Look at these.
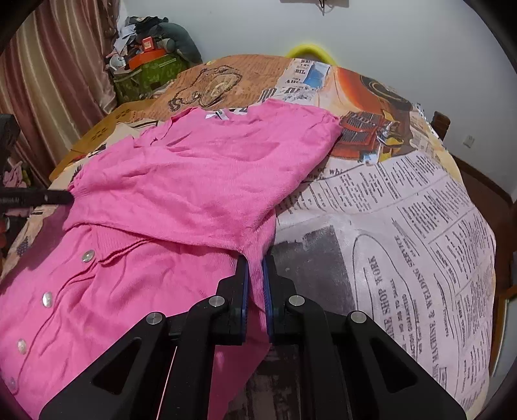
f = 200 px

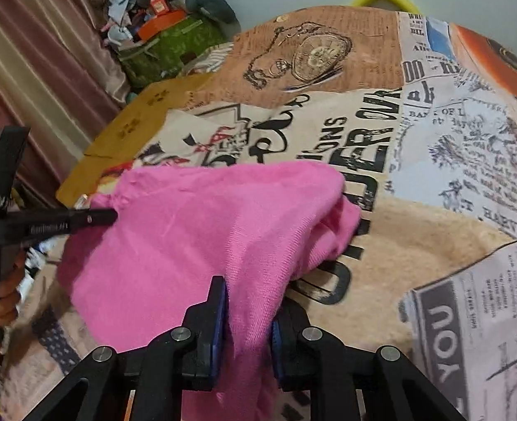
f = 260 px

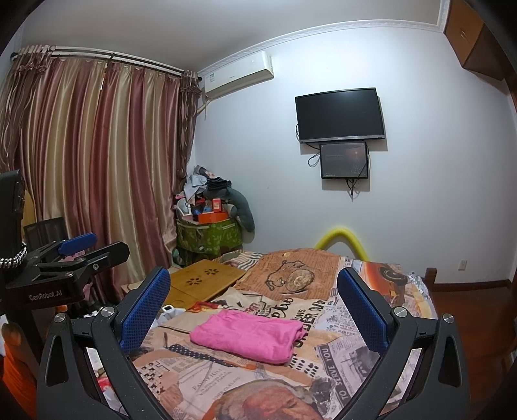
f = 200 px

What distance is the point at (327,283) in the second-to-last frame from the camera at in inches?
5.3 inches
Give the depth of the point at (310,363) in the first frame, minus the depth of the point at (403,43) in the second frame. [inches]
-11.3 inches
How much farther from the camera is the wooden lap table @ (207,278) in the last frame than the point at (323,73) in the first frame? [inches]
22.2 inches
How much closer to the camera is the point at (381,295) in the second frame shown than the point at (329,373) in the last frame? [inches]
7.0 inches
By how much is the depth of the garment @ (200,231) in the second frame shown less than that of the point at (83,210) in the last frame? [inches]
43.8 inches
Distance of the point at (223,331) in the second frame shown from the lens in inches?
3.5 inches
